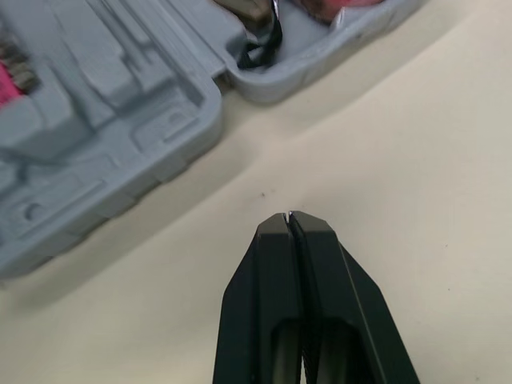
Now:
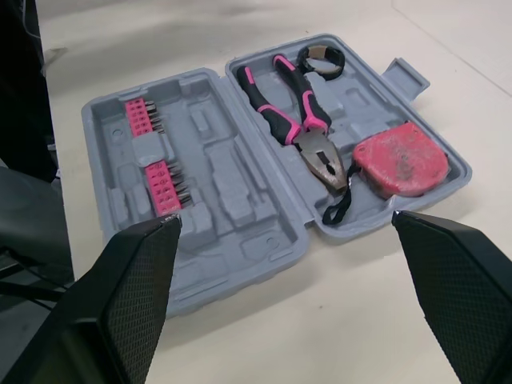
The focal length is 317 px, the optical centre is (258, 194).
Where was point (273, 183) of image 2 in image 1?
[156, 29]
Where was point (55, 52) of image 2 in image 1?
out of view
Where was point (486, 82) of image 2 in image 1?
out of view
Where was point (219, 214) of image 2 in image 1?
[88, 96]
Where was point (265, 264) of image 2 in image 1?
[159, 148]
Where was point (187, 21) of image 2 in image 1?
out of view
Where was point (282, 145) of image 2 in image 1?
out of view
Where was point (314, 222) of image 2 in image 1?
[227, 71]
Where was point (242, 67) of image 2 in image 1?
out of view
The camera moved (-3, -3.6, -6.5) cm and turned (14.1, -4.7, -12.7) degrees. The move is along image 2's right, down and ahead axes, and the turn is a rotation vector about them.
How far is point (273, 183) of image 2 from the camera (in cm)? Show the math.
Same point in image 1: (156, 29)
Lens distortion: small
Corrected for the turn = (156, 29) rotated by (-14.1, 4.7, 12.7) degrees = (218, 107)
Parallax in y = 107 - 183 = -76 px
Pixels from centre = 107 - 194 = -87 px
Depth = (focal length × move down - pixels from centre × move ahead) / parallax = (317 × (-3.6) - (-87) × (-6.5)) / (-76) = (-1141.2 - 565.5) / (-76) = -1706.7 / (-76) = 22.5 cm
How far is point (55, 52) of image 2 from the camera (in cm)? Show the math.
Same point in image 1: out of view, so can't triangulate
Depth by eye ≈ 34.5 cm
